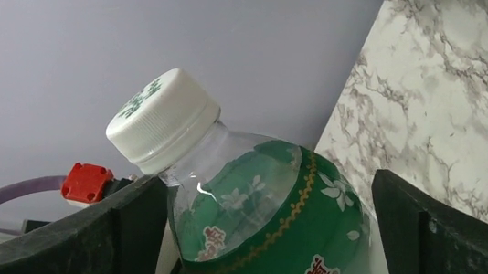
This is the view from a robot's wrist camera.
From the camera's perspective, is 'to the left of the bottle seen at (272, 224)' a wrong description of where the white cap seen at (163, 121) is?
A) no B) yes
A) no
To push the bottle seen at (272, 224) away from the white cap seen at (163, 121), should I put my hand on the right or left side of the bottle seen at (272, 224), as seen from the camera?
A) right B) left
B) left
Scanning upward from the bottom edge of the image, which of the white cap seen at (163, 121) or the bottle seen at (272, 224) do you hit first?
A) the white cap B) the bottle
B) the bottle
